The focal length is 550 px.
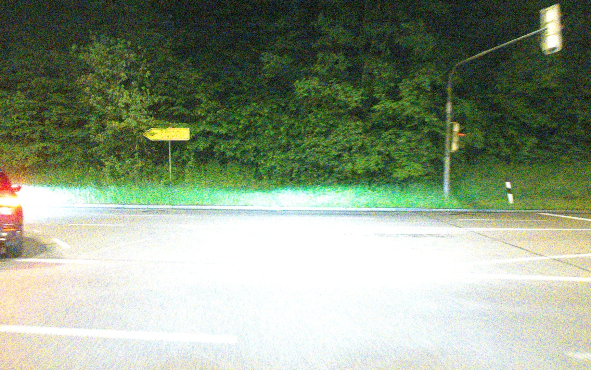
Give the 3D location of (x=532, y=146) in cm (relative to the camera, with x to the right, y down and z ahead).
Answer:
(1167, -180, 2713)

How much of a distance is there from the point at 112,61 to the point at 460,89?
16976 mm

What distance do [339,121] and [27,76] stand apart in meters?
15.2

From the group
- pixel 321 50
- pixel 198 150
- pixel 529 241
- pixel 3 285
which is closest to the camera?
pixel 3 285

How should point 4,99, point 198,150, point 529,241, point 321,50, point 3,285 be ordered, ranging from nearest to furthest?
point 3,285 < point 529,241 < point 321,50 < point 198,150 < point 4,99

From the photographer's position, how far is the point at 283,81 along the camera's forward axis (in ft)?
88.2

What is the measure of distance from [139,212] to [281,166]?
6990 mm

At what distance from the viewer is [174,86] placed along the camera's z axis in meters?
24.7

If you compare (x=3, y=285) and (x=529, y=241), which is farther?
(x=529, y=241)

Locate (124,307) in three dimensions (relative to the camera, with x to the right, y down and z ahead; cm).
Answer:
(-197, 134, 640)

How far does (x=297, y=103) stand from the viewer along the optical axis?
26311 mm

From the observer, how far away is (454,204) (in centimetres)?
2264

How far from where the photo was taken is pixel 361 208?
2240 centimetres

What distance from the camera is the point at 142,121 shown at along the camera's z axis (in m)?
22.9

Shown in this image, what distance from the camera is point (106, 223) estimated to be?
16011mm

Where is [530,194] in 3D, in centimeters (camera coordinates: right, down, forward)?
(1062, 39, 2496)

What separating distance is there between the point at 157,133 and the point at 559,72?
60.1ft

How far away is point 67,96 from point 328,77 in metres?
12.6

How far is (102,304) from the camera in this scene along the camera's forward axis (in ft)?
21.4

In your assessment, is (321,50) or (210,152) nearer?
(321,50)

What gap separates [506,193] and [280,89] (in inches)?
449

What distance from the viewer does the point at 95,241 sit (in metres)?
12.2
